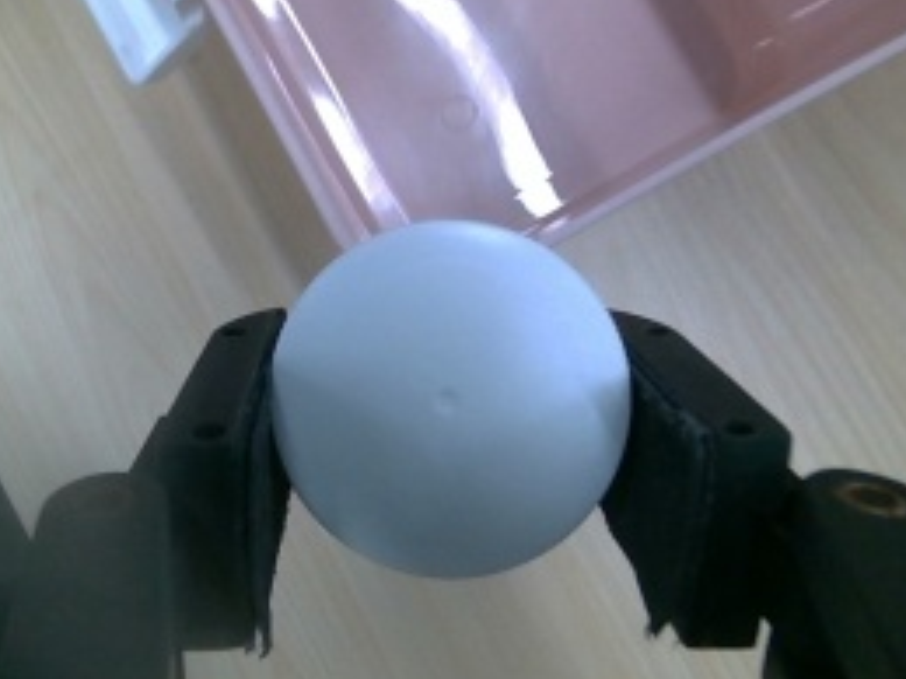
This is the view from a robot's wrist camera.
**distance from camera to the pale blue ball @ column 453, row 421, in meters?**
approx. 0.082 m

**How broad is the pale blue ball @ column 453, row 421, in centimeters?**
approx. 4.0 cm

